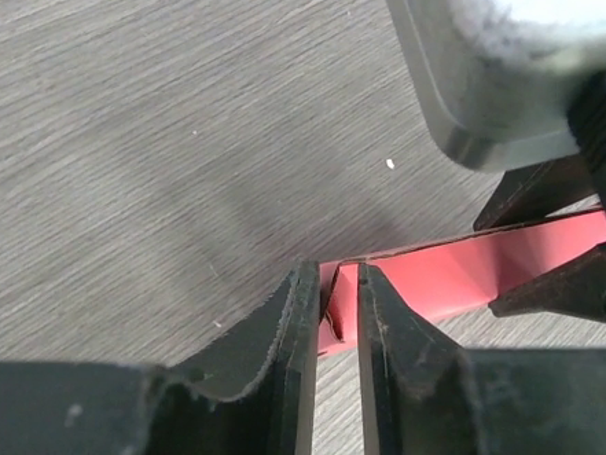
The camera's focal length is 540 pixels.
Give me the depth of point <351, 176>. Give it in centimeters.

26.2

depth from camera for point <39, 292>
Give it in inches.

8.6

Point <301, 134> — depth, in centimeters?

26.0

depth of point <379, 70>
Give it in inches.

11.0

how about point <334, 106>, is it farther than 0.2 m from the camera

yes

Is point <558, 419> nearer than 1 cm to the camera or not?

no

